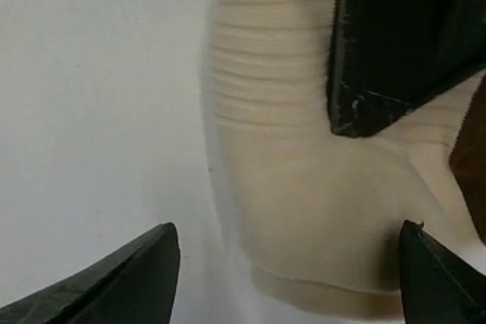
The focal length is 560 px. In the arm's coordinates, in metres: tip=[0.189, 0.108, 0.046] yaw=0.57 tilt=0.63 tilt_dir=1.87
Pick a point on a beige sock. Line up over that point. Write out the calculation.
Beige sock: pixel (324, 200)
Going straight down, the gripper lands at: (279, 219)
Offset right in the image ≈ 0.013 m
Offset up in the image ≈ 0.006 m
Image right, in the arm's axes = (cos(yaw), sin(yaw)) = (cos(0.57), sin(0.57)) = (0.842, 0.540)
Image up, in the arm's axes = (-sin(yaw), cos(yaw)) = (-0.540, 0.842)
Move = offset right · image right + offset up · image up = 0.013 · (0.842, 0.540) + 0.006 · (-0.540, 0.842) = (0.008, 0.012) m
Goal = tip + move = (0.189, 0.108) + (0.008, 0.012) = (0.197, 0.120) m
Length of the move = √(0.008² + 0.012²) = 0.014 m
Already lined up (within 0.02 m)? 0.014 < 0.02, so yes
